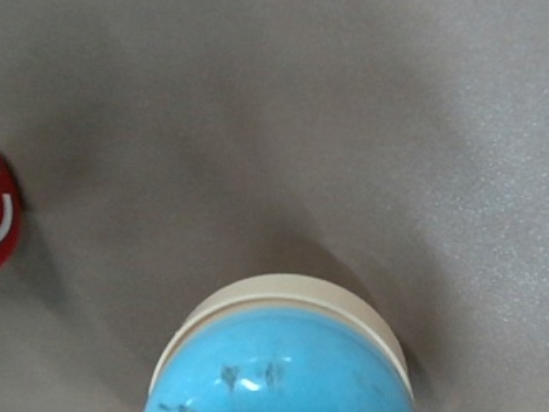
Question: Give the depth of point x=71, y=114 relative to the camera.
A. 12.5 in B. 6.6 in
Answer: B. 6.6 in

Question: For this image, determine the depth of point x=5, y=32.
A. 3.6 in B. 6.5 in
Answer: B. 6.5 in

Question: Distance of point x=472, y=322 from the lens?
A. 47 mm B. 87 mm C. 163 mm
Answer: C. 163 mm

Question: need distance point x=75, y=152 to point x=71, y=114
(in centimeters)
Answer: 1.0 cm

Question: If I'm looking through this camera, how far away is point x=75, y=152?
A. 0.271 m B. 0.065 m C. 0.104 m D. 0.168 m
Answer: D. 0.168 m

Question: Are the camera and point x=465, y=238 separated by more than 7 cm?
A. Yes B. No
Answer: A. Yes

